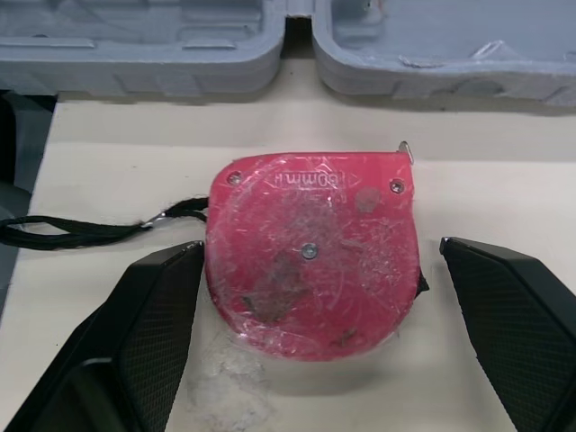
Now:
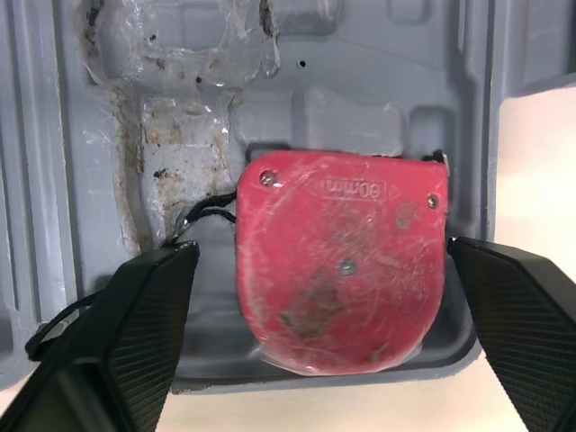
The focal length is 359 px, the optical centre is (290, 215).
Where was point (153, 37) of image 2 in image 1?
out of view
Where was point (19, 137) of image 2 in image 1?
out of view
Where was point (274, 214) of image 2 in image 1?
moved
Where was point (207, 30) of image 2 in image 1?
out of view
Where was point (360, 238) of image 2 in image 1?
moved
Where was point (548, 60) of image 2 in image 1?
out of view
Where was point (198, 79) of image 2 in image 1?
out of view
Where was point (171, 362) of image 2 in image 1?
on the gripper
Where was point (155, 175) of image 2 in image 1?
out of view
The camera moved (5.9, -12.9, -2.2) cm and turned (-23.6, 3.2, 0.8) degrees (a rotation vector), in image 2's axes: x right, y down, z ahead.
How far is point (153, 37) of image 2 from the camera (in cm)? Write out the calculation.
Same point in image 1: out of view, so can't triangulate
Estimated depth ≈ 10.0 cm
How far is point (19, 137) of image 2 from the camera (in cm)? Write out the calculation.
Same point in image 1: out of view, so can't triangulate
Estimated depth ≈ 9.2 cm
